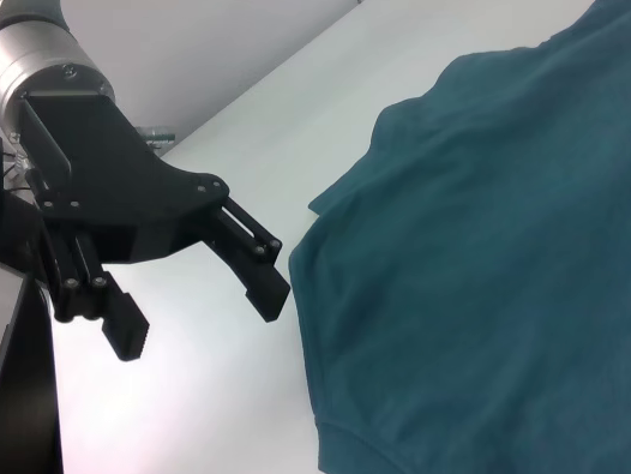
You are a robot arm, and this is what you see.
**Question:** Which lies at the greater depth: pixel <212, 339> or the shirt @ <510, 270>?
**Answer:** pixel <212, 339>

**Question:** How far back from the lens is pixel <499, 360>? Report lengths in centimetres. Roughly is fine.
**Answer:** 34 centimetres

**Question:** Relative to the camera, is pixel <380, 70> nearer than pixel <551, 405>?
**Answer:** no

